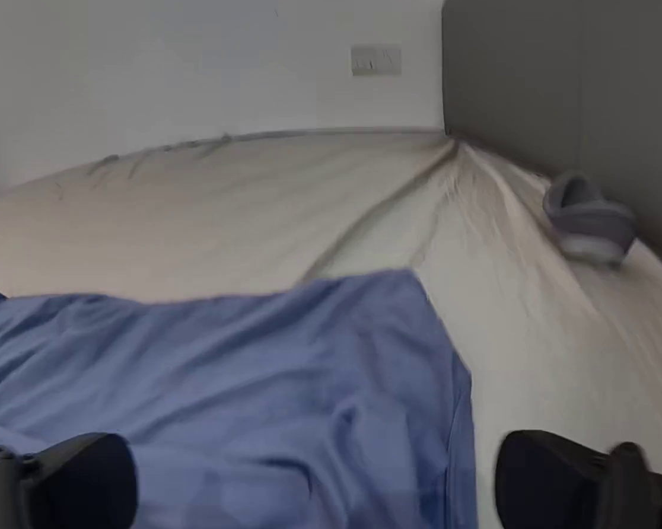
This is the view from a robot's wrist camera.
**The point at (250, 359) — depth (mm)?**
Close to 225 millimeters.

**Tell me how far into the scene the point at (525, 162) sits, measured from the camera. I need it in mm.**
The point at (525, 162) sits about 660 millimeters away.

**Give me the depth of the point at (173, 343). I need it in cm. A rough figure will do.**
Approximately 24 centimeters.

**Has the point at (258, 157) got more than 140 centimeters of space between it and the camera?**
No.

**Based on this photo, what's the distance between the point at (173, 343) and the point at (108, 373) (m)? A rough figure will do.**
That's roughly 0.06 meters.

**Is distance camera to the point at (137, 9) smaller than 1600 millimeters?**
Yes.

